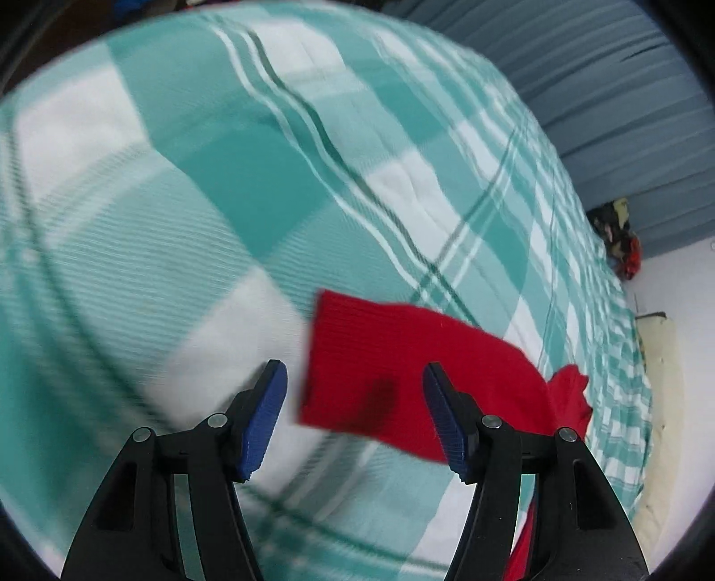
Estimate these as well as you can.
From where the picture was taken, the point at (280, 81) is about 143 millimetres away.
From the viewpoint of this photo, the point at (338, 408) is 127 millimetres away.
Of the point at (334, 465) and the point at (460, 208), the one farther from the camera is the point at (460, 208).
In this image, the depth of the point at (325, 175) is roughly 156 millimetres.
